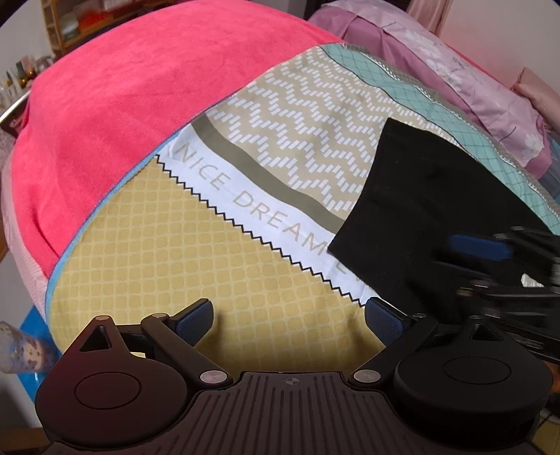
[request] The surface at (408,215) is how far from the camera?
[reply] Somewhere near 10.7 in.
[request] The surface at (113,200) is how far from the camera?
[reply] Somewhere near 7.6 in.
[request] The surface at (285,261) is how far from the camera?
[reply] Somewhere near 8.6 in.
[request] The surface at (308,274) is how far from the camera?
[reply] Somewhere near 8.6 in.
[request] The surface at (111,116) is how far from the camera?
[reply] Somewhere near 7.9 in.
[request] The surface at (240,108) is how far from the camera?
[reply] Somewhere near 10.7 in.
